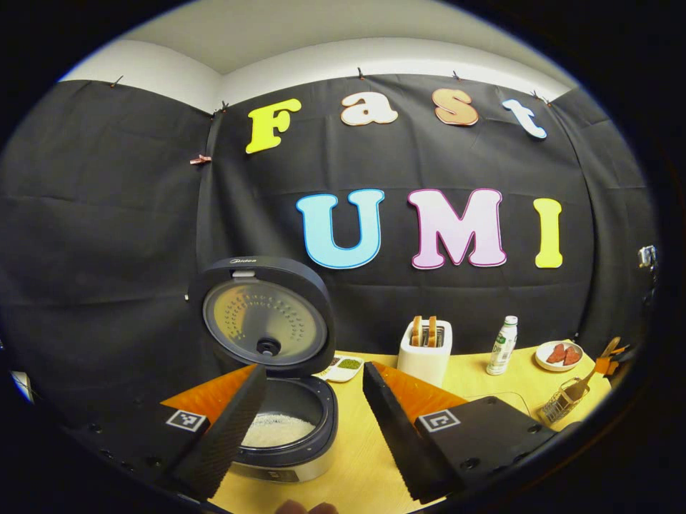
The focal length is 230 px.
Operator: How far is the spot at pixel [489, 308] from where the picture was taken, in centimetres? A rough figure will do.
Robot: approx. 69 cm
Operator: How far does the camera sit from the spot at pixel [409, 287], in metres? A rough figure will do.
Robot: approx. 0.78 m
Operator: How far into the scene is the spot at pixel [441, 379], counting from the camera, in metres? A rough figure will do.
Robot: approx. 0.45 m
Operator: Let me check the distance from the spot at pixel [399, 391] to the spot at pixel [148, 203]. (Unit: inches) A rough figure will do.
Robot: approx. 41 in
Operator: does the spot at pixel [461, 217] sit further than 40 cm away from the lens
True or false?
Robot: true
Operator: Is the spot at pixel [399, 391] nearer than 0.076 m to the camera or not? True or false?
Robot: false
